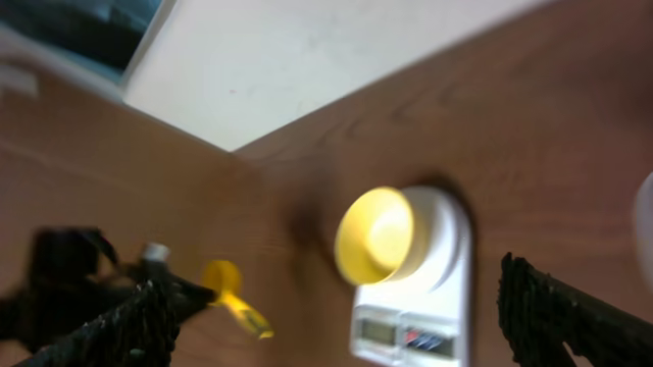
To line up with the white scale at column 411, row 310, the gripper must shift right.
Laterally, the yellow scoop at column 220, row 271 lies away from the gripper tips by 6.1 inches to the left.
The white scale at column 411, row 310 lies at roughly 15.4 inches from the camera.
The yellow scoop at column 220, row 271 appears at a camera distance of 19.5 inches.
